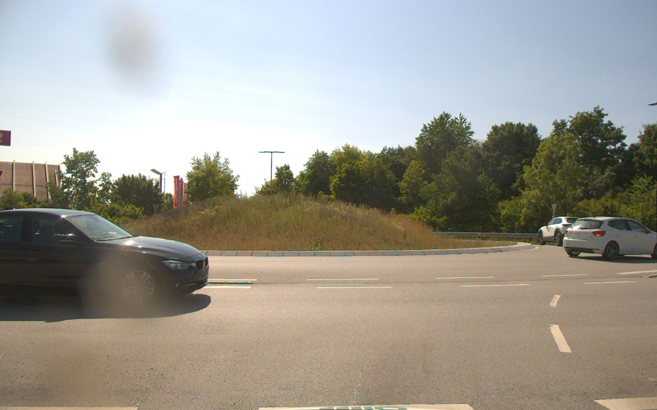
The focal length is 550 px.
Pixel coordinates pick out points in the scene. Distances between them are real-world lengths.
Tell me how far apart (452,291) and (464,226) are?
42489 millimetres

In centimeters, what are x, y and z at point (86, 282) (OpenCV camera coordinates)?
(-367, 114, 818)

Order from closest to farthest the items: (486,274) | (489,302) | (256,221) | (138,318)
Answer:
(138,318)
(489,302)
(486,274)
(256,221)

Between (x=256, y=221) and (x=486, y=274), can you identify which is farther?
(x=256, y=221)

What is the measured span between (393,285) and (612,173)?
54.5 m

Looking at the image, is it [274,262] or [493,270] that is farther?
[274,262]

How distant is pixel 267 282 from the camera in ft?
37.6

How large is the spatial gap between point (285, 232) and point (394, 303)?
16312 mm

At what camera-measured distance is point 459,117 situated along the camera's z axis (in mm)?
74565

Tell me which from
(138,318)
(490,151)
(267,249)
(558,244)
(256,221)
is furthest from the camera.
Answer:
(490,151)

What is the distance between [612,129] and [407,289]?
201 feet

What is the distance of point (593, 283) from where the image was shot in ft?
38.8

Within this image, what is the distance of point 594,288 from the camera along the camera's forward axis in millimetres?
10808

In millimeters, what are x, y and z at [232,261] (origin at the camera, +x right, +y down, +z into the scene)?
(-2928, 1657, 15994)

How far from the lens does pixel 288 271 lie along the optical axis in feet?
43.8

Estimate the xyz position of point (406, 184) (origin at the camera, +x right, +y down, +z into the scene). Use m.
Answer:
(8.82, -1.98, 66.97)

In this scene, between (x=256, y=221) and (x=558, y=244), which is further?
(x=256, y=221)

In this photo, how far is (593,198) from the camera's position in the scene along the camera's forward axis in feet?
159

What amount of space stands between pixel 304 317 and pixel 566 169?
1687 inches

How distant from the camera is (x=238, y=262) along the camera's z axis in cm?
1562

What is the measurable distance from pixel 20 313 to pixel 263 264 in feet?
25.2

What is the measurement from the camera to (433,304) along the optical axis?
876 centimetres

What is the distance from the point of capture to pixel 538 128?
68.9m
